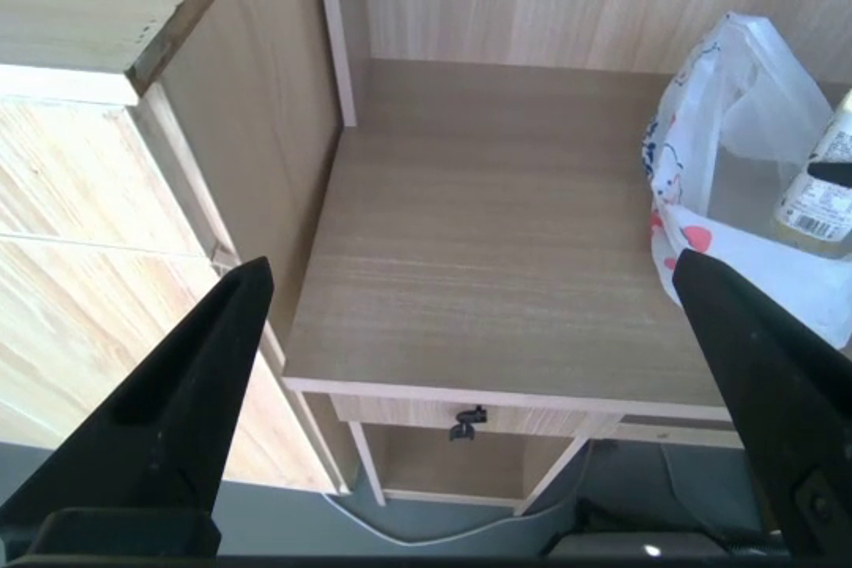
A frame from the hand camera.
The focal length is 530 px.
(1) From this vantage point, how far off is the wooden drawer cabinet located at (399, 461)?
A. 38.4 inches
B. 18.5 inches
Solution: A
